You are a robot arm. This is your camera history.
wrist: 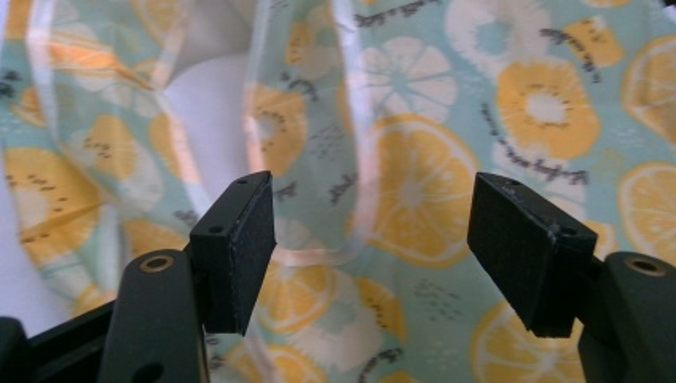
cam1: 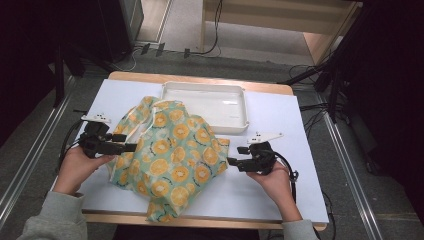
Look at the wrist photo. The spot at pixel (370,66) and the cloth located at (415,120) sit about 2.8 cm from each other.
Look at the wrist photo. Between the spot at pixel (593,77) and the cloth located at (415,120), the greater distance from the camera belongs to the spot at pixel (593,77).
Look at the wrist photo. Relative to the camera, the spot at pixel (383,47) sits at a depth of 13.1 cm.
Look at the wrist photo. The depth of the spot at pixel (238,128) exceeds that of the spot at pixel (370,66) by 5.9 cm.
